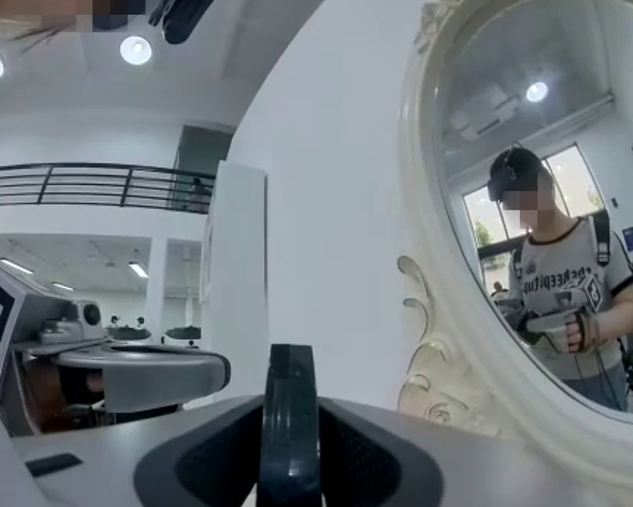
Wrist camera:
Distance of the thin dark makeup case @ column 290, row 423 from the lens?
0.2 feet.

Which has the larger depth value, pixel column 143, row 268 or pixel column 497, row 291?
Pixel column 143, row 268.

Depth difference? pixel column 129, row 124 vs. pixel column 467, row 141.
9.4 feet.

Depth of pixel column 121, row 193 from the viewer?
9.0 feet.

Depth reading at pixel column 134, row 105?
9.9 feet.

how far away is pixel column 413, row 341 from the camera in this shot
1.0 feet.

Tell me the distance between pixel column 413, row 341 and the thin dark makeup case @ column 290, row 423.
0.9 feet.

